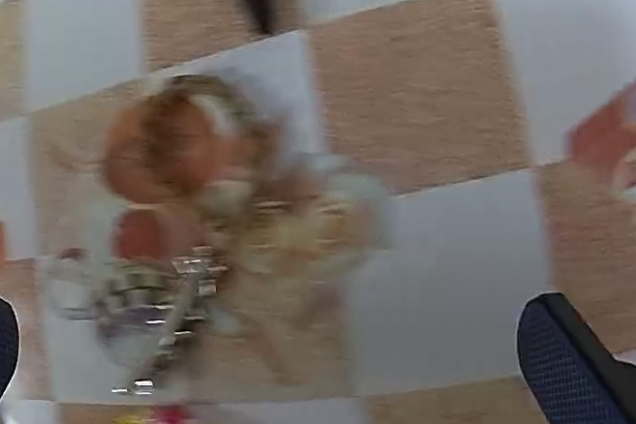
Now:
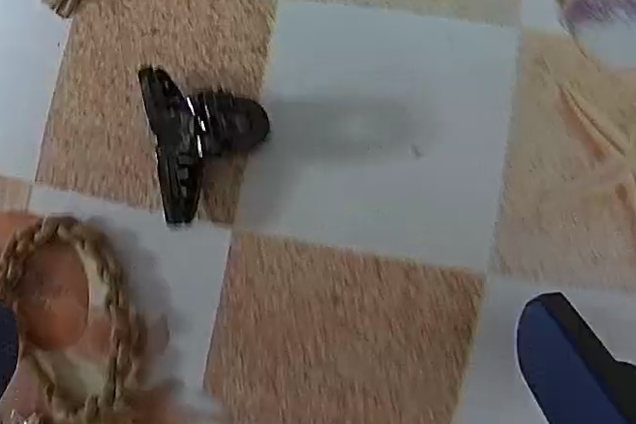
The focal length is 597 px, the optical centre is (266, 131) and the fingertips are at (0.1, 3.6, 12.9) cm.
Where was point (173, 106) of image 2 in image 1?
out of view
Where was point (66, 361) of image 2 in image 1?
[212, 190]
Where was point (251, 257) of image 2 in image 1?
[324, 40]
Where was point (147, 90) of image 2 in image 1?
out of view
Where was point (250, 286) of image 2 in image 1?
[330, 58]
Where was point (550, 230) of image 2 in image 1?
out of view
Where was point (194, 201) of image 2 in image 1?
[270, 23]
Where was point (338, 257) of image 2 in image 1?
[383, 11]
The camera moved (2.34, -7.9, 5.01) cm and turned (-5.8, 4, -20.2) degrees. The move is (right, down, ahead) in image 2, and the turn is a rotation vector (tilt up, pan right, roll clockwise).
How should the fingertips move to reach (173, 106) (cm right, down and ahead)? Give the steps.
In image 1: out of view, so can't triangulate
Estimated depth ≈ 15.3 cm
Right of the camera = (x - centre x) * depth / focal length = (173 - 266) * 15.3 / 597 = -2.4 cm
Down from the camera = (y - centre y) * depth / focal length = (106 - 131) * 15.3 / 597 = -0.6 cm
Offset = (right, down, depth) - fingertips = (-2.4, -0.6, 15.3) - (0.1, 3.6, 12.9) = (-2.5, -4.2, 2.4) cm
Would the fingertips close on that exact spot? no
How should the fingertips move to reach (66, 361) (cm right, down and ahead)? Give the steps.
In image 1: (212, 190)
Lens distortion: too large to triangulate
Estimated depth ≈ 16.2 cm
Right of the camera ≈ -6.0 cm
Down from the camera ≈ 6.9 cm
Offset = (right, down, depth) - fingertips = (-6.0, 6.9, 16.2) - (0.1, 3.6, 12.9) = (-6.1, 3.3, 3.3) cm
Would the fingertips close on that exact spot? no
